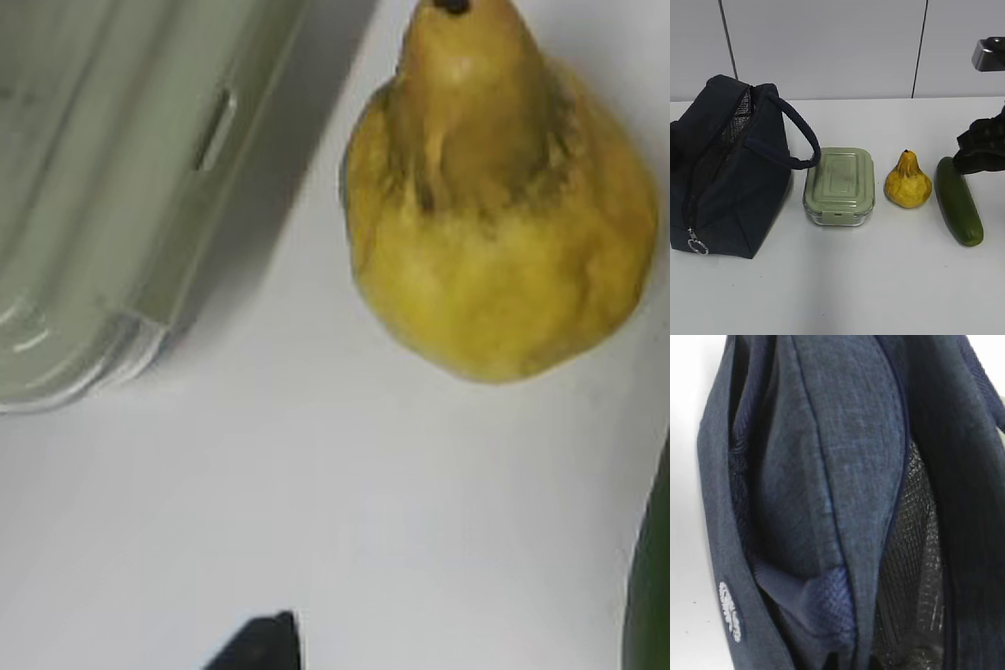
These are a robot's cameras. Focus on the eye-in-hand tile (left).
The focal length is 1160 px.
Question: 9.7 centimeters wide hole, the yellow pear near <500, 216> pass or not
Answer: yes

